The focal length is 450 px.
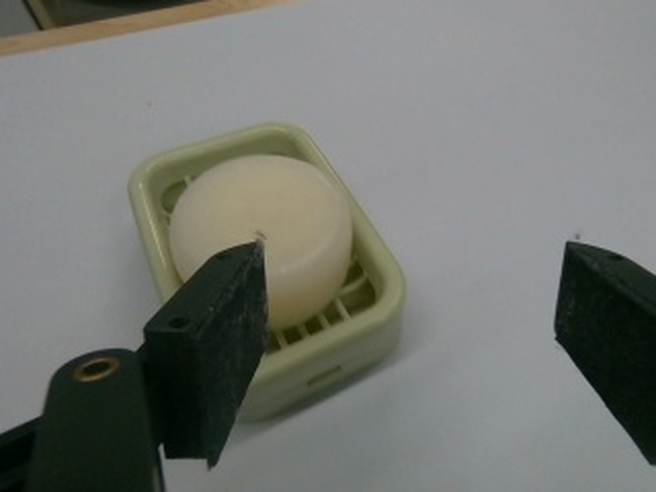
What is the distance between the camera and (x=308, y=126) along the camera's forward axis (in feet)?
0.893

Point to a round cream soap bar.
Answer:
(261, 232)

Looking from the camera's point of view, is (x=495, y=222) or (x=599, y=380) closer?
(x=599, y=380)

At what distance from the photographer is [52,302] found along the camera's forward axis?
0.668 feet

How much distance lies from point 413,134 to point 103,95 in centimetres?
19.5

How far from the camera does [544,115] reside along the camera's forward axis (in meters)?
0.277

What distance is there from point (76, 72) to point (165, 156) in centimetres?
15.2

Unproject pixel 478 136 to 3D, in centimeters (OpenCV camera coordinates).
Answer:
(9.2, -6.7, 26.5)

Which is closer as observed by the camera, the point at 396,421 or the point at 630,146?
the point at 396,421

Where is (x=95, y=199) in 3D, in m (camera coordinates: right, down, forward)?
(-0.119, -0.024, 0.239)

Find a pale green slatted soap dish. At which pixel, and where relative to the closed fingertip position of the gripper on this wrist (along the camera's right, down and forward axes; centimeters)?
[378, 298], offset (0.0, 1.3, 5.9)

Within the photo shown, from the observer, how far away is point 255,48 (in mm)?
323

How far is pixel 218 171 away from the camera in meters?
0.180

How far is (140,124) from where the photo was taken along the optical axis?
0.274m

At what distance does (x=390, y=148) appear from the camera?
0.259 metres

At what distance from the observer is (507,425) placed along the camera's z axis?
0.165m

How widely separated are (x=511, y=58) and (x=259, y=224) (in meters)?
0.257

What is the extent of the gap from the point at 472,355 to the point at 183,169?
0.153m

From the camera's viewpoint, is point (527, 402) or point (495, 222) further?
point (495, 222)
